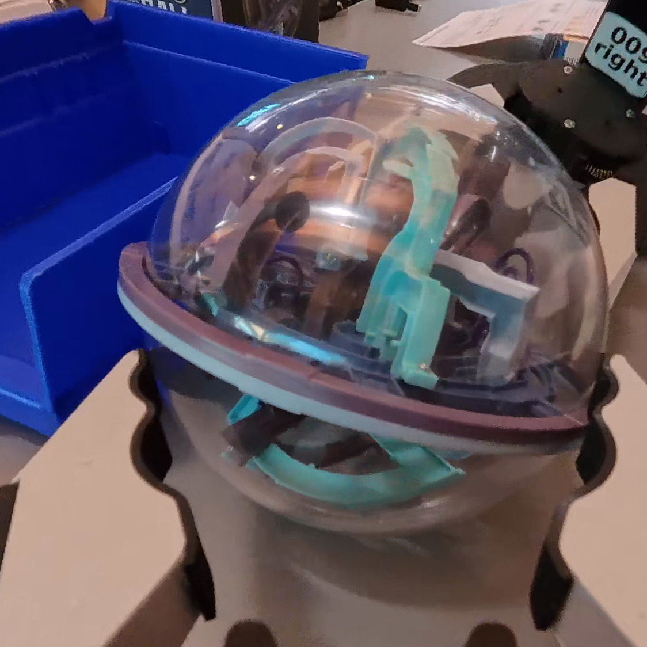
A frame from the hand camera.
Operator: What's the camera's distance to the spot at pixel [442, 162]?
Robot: Approximately 11.6 cm.
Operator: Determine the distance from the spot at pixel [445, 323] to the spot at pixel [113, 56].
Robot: The distance is about 41.3 cm.
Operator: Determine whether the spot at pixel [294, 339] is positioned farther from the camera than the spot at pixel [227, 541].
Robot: no
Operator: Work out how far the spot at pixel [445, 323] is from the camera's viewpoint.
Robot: Roughly 10.2 cm from the viewpoint.
